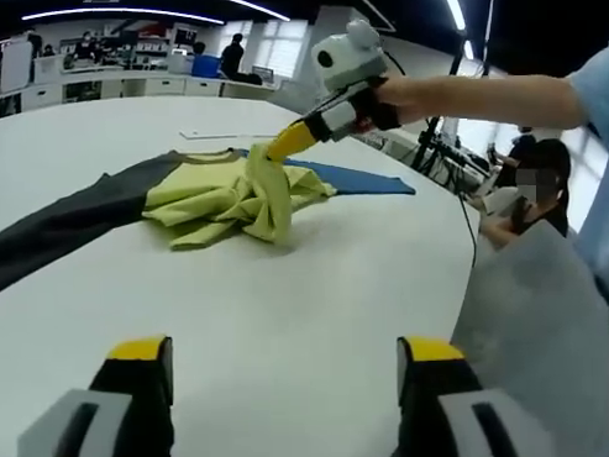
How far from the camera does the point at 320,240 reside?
31.5cm

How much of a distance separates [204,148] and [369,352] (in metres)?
0.446

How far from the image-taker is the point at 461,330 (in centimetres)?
25.3

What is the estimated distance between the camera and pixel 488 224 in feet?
2.777

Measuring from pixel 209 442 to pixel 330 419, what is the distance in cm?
7.9

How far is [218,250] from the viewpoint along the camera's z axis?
246 mm

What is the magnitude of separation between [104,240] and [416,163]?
3.943 feet

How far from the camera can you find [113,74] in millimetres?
1647

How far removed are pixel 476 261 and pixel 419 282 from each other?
214 millimetres

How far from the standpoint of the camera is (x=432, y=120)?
989mm

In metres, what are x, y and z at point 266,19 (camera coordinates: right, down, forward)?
(-0.778, -5.007, 4.682)

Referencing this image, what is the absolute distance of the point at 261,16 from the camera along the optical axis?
4670mm

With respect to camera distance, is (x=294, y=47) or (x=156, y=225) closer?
(x=156, y=225)

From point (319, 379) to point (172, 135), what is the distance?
53.5cm

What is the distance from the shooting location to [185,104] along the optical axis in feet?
2.577

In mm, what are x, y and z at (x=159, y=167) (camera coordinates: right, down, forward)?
(-216, -94, 342)

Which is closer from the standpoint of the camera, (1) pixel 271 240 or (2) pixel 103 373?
(2) pixel 103 373

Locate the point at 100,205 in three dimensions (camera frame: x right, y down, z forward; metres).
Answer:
(-0.209, -0.025, 0.207)

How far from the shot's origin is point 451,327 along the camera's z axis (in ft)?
0.808

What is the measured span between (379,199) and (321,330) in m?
0.353

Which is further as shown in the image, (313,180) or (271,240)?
(313,180)

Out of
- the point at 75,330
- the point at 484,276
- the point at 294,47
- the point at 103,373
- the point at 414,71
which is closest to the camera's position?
the point at 103,373

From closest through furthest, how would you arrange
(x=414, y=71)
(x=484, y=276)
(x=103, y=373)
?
(x=103, y=373)
(x=484, y=276)
(x=414, y=71)
